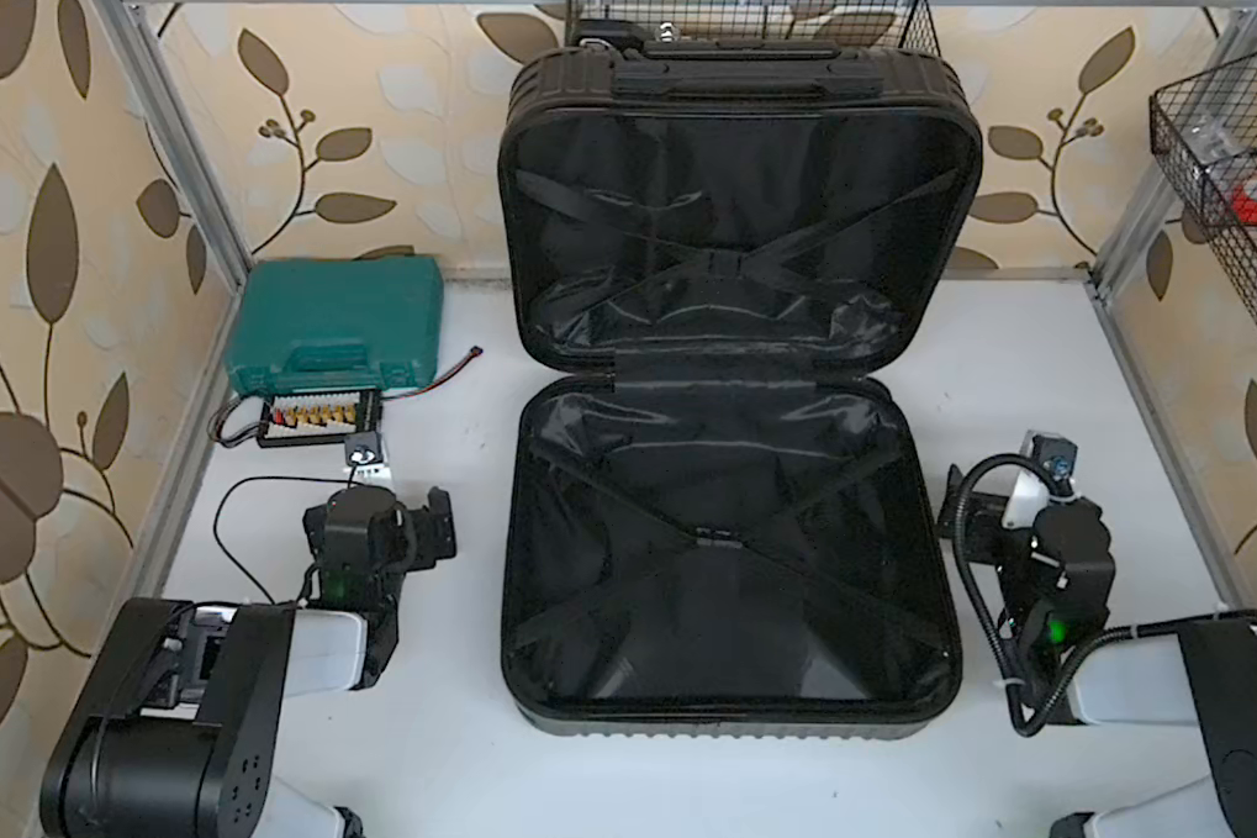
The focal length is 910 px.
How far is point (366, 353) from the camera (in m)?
1.09
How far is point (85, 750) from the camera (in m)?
0.46
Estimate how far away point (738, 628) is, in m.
0.91
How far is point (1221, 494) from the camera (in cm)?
106.9
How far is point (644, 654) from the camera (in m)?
0.90
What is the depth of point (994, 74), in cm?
103.8
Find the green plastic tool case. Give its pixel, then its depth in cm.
(301, 325), 113.3 cm
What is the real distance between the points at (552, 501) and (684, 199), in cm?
35.8
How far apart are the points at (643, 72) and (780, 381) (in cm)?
40.1
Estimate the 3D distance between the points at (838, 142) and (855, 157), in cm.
2.9
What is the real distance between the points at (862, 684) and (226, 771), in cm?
60.0
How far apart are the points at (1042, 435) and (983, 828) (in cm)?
35.5
